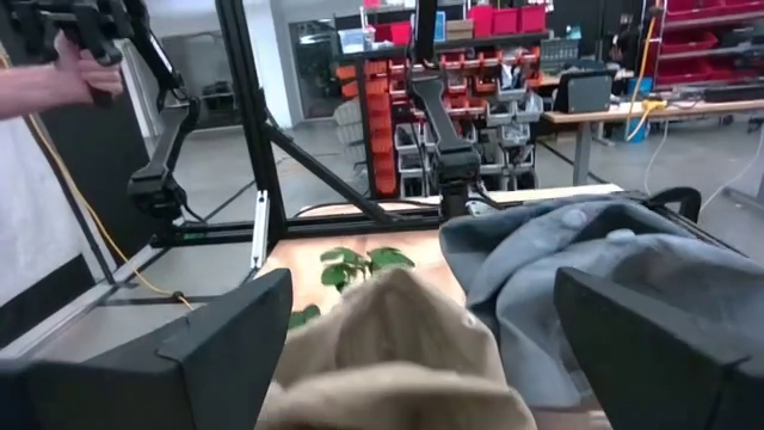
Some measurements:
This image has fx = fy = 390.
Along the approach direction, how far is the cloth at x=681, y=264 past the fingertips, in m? 0.132m
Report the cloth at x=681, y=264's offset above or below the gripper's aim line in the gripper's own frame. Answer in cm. Down: 6.3cm
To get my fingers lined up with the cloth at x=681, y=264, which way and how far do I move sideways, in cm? Right: 18.8cm
